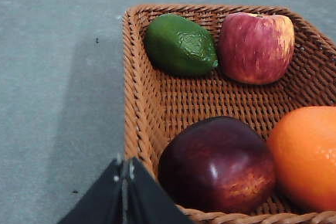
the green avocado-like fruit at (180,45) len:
8.1 centimeters
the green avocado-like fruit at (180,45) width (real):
5.8 centimeters
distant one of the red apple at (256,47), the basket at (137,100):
the red apple
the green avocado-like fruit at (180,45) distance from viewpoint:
34.6 centimeters
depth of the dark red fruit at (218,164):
19.6 centimeters
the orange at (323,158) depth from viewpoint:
20.4 centimeters
